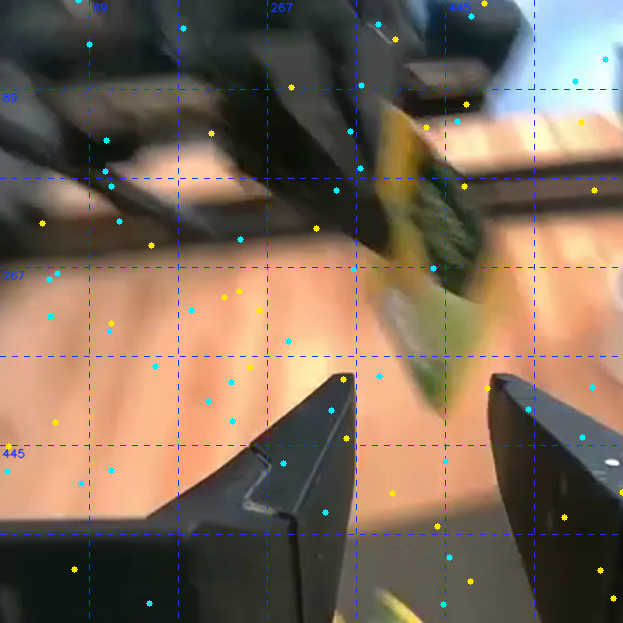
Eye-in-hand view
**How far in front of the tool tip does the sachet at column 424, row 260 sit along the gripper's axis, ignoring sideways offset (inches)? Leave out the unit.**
2.5

